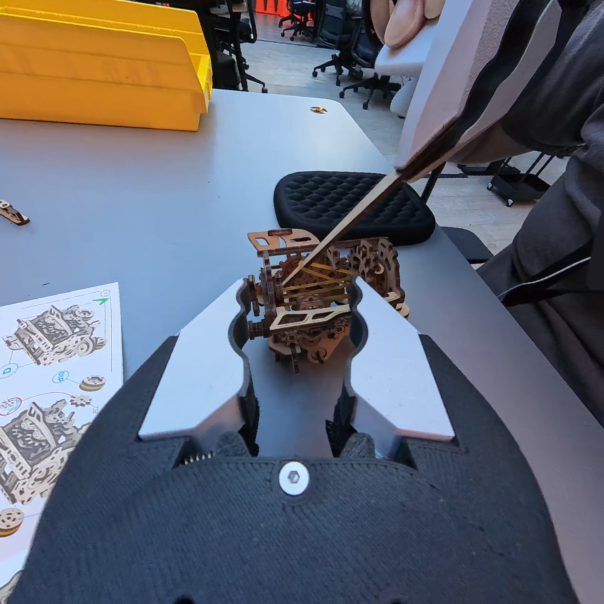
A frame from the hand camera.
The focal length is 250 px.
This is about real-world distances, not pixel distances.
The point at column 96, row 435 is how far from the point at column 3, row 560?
Approximately 0.120 m.
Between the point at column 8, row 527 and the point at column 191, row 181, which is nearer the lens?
the point at column 8, row 527
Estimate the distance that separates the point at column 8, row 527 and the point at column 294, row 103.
It comes to 0.656 m.
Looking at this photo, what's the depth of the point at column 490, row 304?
0.242 m.
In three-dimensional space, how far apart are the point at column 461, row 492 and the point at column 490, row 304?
Straight line: 0.244 m.
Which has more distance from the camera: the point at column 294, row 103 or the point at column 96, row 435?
The farther one is the point at column 294, row 103.
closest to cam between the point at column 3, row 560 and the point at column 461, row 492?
The closer one is the point at column 461, row 492.
